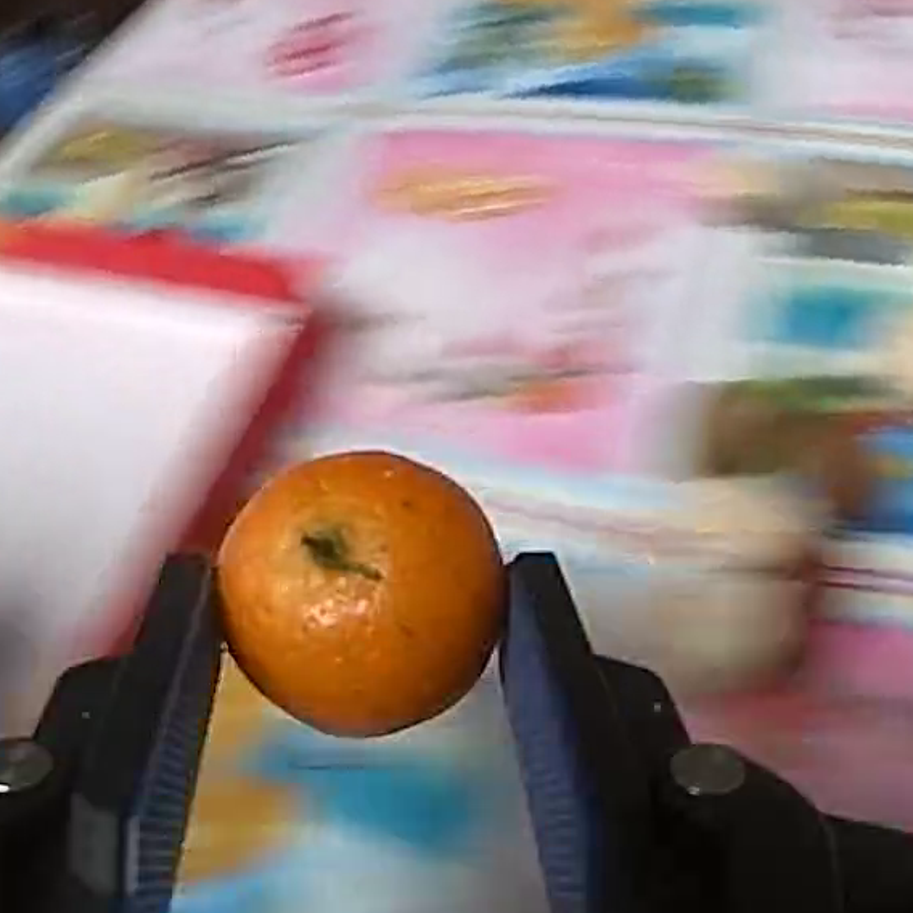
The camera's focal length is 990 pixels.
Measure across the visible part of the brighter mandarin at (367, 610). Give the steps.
True span ≈ 3.4 cm
Edge pixels: (329, 455), (398, 731)
Span in the image = √((398 − 329)² + (731 − 455)²) = 284 px
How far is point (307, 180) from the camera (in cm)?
34.1
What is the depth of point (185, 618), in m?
0.104
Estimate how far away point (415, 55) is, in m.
0.381
